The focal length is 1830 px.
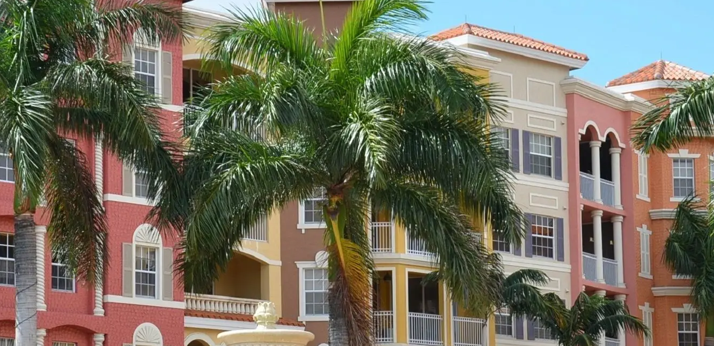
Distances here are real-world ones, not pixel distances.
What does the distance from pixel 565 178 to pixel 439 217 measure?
92.6ft

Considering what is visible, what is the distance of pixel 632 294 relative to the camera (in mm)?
66196

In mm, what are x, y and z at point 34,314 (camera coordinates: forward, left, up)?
(35056, 6174, -2717)

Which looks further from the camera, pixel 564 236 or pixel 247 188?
pixel 564 236

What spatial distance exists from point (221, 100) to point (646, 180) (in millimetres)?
35420

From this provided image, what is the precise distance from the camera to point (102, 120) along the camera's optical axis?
3552 centimetres

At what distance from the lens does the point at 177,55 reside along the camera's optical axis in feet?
170

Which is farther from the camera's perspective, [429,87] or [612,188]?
[612,188]

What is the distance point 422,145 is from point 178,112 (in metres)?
17.4

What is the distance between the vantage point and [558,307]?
5682 centimetres

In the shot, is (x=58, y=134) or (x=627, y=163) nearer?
(x=58, y=134)

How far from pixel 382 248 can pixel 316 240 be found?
2084 millimetres

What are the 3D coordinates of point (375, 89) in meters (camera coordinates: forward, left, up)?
(35.11, -0.35, 1.60)

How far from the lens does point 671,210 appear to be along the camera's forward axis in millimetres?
68297

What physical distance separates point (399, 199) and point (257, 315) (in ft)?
14.4

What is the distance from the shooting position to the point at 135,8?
36.3m

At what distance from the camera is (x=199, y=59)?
175 ft

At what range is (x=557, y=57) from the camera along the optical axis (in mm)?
63162

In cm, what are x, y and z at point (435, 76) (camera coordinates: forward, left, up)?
(3502, -151, 184)

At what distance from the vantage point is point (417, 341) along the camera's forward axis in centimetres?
5687

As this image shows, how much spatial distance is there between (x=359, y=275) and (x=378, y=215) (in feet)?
29.4
